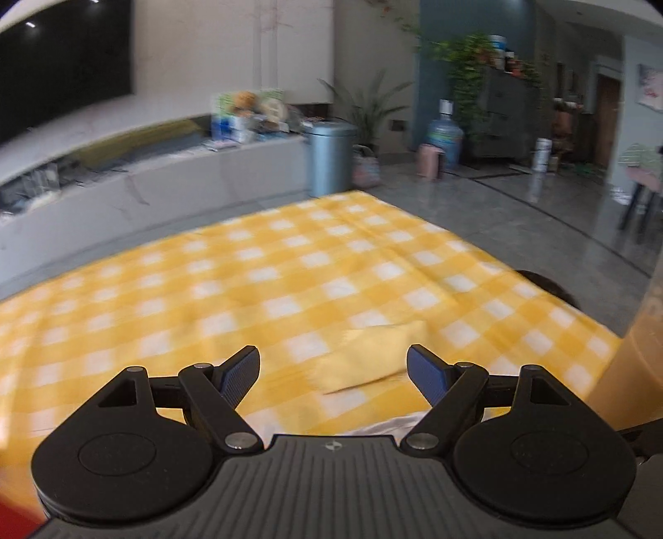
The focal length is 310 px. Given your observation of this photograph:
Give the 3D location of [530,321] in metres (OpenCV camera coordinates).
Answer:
(0.185, 0.041, 0.247)

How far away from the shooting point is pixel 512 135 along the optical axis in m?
2.236

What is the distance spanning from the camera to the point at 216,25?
1.062 metres

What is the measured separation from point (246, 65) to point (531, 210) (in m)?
1.805

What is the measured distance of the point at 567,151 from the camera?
9.901 ft

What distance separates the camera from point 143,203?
1159mm

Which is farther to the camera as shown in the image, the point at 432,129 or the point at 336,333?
the point at 432,129

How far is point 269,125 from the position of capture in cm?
142.6

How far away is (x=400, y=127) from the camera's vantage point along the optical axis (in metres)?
1.979

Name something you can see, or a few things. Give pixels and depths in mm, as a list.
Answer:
- grey bin [331, 159]: 1370 mm

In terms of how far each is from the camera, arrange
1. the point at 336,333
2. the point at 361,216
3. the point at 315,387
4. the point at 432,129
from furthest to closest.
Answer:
1. the point at 432,129
2. the point at 361,216
3. the point at 336,333
4. the point at 315,387

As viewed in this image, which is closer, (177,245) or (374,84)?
(177,245)

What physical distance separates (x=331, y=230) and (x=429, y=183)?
1.603 meters

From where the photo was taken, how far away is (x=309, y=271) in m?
0.309

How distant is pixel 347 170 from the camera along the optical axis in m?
1.432

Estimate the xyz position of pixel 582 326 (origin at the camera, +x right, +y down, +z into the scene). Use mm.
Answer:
(253, 50, 236)

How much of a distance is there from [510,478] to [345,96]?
196.4 cm

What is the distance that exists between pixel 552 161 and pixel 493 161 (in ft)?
3.318
